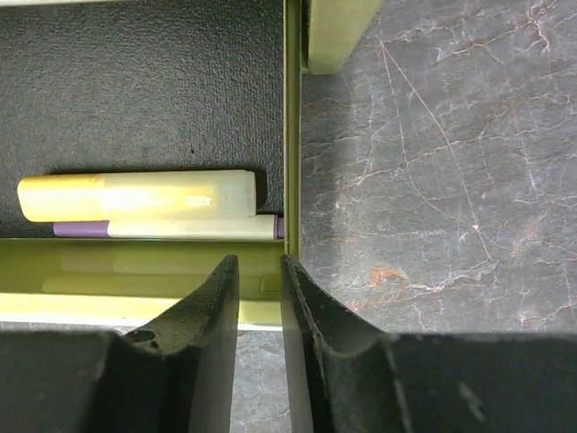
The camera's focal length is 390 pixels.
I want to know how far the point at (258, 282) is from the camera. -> The depth is 165 mm.
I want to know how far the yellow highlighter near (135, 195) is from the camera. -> The depth is 182 mm.
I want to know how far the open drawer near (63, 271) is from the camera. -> The depth is 174 mm.
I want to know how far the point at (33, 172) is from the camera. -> The depth is 197 mm.
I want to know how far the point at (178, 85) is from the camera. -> The depth is 182 mm.
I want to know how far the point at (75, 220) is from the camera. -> The depth is 188 mm.
